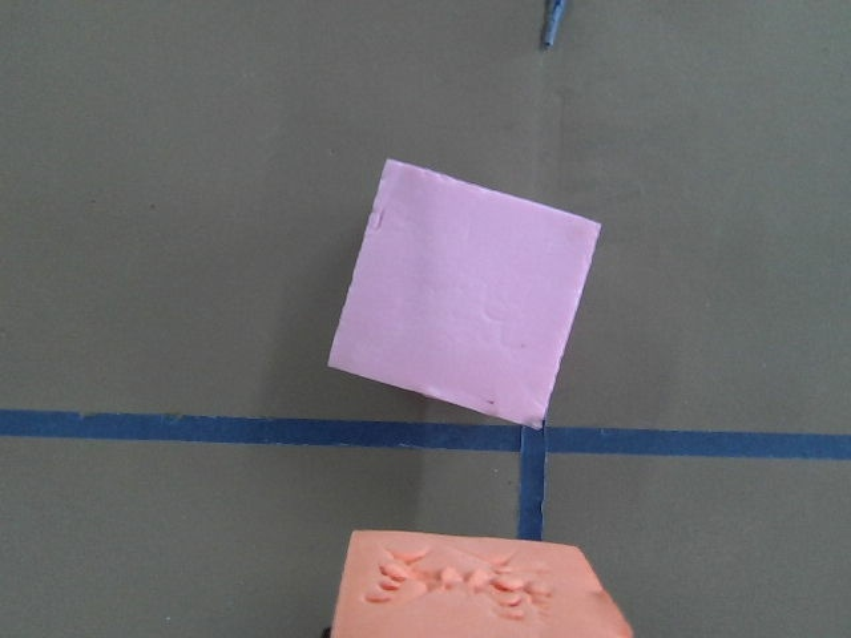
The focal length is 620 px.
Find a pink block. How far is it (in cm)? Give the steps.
Pixel: (466, 291)
Edge pixels: (357, 262), (570, 325)
Size in pixels = sqrt((570 - 357)^2 + (325 - 262)^2) = 222 px
Real size ≈ 6.1 cm
Depth = focal length * real size / size in pixels = 620 * 6.1 / 222 = 17.0 cm
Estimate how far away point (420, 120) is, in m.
0.227
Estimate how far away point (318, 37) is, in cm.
22.5
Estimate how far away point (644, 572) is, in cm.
23.6
